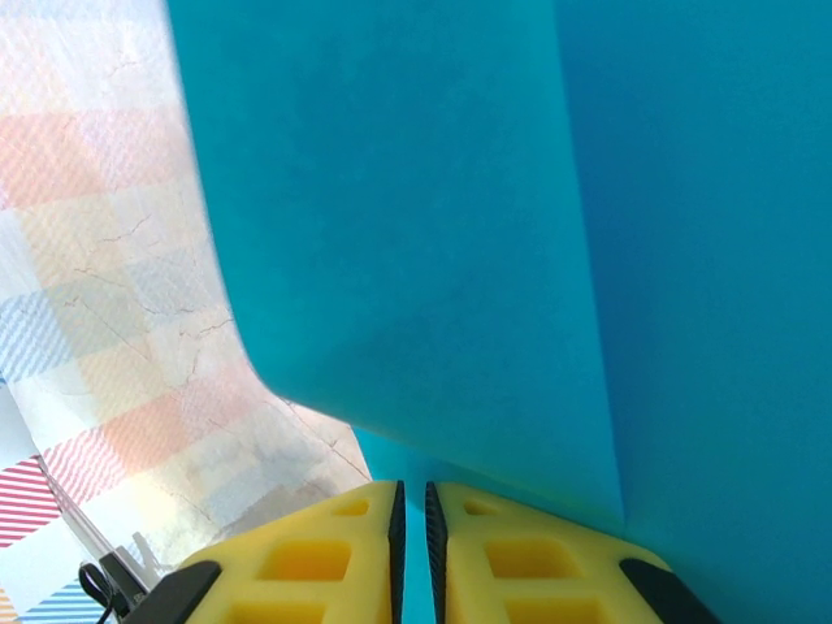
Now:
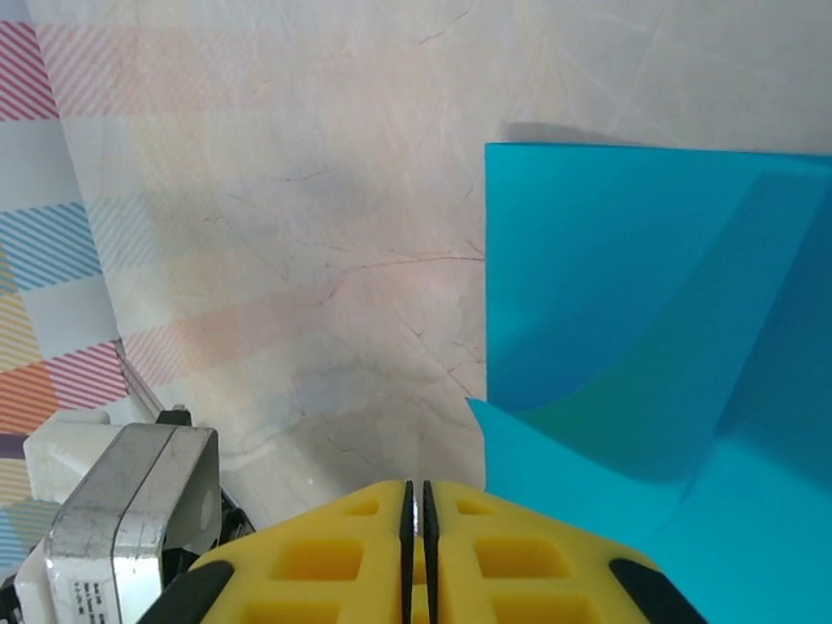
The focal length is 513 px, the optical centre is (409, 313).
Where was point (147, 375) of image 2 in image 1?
[72, 490]
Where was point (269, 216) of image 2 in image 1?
[118, 289]
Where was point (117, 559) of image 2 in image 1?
out of view
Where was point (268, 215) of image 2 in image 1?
[117, 288]
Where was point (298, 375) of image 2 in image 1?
[193, 471]
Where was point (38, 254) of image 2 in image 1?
out of view
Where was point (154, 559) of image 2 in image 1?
out of view
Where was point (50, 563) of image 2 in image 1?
out of view
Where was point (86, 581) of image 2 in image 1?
out of view
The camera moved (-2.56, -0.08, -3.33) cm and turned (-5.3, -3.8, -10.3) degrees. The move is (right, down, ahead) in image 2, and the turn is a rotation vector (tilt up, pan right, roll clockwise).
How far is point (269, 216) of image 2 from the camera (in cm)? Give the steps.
Match in image 1: (118, 289)
Lens distortion: small
With the camera's turn undone = (118, 289) rotated by (5.3, 3.8, 10.3) degrees = (171, 195)
Parallax in x = 171 - 269 = -98 px
Pixels from centre = 171 - 409 = -238 px
Depth = (focal length · move right - pixels from centre · move ahead) / parallax = (513 · (-2.56) - (-238) · (-3.33)) / (-98) = (-1313.28 - 792.54) / (-98) = -2105.82 / (-98) = 21.5 cm
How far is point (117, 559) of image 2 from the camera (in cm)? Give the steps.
Match in image 1: out of view, so can't triangulate
Estimated depth ≈ 11.2 cm
